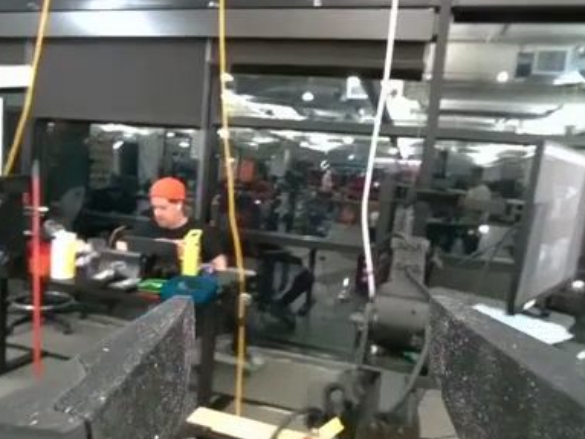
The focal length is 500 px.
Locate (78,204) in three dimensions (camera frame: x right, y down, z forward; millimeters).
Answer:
(-1571, -113, 3531)

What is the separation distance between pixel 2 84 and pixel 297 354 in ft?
9.86

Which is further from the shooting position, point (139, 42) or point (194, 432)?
point (139, 42)

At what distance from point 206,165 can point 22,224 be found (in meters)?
1.42

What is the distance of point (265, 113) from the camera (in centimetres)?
357.2

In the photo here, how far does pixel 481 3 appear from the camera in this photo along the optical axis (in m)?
3.03

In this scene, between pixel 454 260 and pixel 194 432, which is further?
pixel 454 260

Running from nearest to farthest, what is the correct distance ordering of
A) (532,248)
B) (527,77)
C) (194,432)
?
1. (194,432)
2. (532,248)
3. (527,77)

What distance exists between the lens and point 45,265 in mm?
2320

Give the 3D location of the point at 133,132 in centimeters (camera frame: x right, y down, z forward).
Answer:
(-114.9, -62.8, 350.8)

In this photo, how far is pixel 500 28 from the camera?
3.33m

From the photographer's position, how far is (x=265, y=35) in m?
3.26

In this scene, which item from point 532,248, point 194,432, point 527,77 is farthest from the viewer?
point 527,77

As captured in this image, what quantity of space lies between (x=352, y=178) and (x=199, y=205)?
3.609 feet

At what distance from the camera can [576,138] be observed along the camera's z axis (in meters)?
3.31

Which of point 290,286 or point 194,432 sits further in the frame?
point 290,286

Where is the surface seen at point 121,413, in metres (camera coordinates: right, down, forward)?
(-0.024, 0.027, 0.066)

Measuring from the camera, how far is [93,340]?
3.40m

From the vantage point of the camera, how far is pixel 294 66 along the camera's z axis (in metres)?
3.37

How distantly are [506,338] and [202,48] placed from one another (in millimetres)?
3551

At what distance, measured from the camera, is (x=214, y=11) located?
10.883ft

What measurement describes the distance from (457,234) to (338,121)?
1.13 meters

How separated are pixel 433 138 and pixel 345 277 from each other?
1153mm
